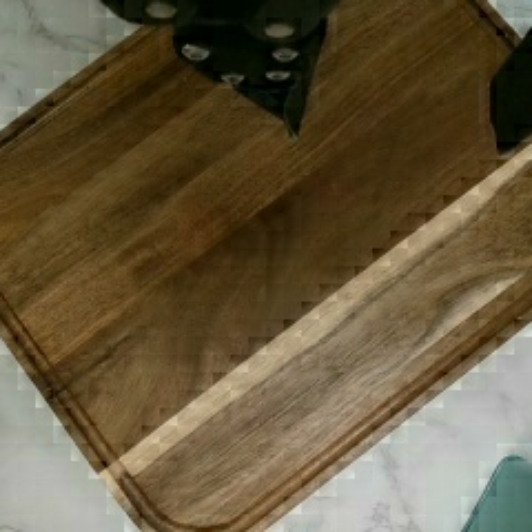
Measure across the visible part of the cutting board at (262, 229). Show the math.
Actual size: about 38.8 cm
Edge pixels: (45, 397), (513, 35)
Size in pixels = sqrt((513 - 45)^2 + (397 - 35)^2) = 592 px
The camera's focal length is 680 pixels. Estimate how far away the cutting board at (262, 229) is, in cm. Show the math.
Distance from the camera = focal length * actual size / size in pixels = 680 * 38.8 / 592 = 44.6 cm
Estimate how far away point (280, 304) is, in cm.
44.0
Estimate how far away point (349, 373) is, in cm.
43.5
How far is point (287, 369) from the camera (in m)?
0.44
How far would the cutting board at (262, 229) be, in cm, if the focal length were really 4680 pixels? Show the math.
Distance from the camera = focal length * actual size / size in pixels = 4680 * 38.8 / 592 = 306.7 cm
